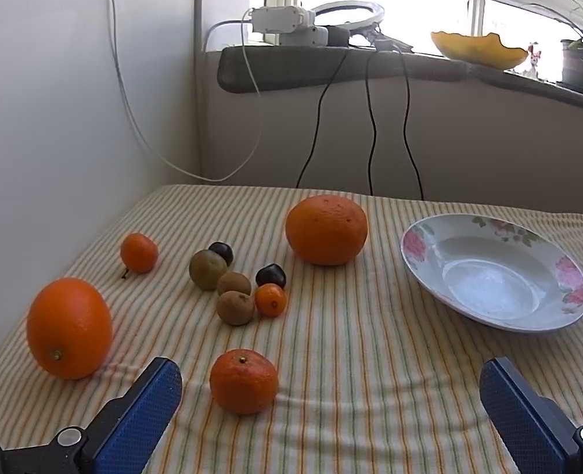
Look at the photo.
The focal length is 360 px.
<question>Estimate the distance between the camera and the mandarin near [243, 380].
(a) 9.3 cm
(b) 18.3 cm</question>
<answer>b</answer>
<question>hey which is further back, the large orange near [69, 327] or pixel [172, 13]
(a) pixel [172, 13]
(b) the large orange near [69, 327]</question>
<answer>a</answer>
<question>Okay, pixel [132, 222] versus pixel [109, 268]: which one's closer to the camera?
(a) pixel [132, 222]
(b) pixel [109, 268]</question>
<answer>b</answer>
